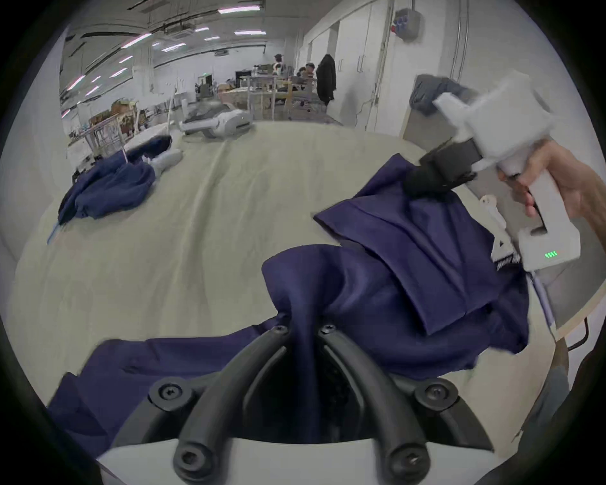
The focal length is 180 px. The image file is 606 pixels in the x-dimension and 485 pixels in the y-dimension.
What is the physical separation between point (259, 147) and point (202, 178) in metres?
0.19

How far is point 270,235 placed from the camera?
225mm

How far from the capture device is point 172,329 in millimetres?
135

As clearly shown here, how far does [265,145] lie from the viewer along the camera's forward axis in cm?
43.4

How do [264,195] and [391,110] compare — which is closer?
[264,195]

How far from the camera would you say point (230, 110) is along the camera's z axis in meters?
0.46

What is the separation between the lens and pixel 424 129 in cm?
62.8

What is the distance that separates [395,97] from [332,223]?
2189mm

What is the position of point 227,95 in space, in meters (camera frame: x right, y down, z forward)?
(-1.745, -3.408, 3.084)

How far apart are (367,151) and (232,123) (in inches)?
16.83

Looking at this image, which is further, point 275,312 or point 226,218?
point 226,218

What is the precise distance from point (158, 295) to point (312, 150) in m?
0.44

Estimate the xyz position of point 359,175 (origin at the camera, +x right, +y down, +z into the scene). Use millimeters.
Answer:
(122, -145, 365)

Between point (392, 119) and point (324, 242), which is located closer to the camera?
point (324, 242)

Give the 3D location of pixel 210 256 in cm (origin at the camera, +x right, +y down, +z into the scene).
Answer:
(-10.7, 1.6, 19.5)

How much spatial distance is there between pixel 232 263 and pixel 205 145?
0.44 metres

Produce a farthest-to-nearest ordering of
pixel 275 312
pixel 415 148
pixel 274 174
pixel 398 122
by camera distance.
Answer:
pixel 398 122 > pixel 415 148 > pixel 274 174 > pixel 275 312

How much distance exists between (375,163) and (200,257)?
45.3cm

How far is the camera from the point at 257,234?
22.3 centimetres

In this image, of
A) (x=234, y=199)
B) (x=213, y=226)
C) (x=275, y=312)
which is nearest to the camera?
(x=275, y=312)

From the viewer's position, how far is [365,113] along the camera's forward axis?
2.05 metres

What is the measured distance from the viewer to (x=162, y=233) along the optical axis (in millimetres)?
206

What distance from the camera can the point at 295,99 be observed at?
2.28 meters
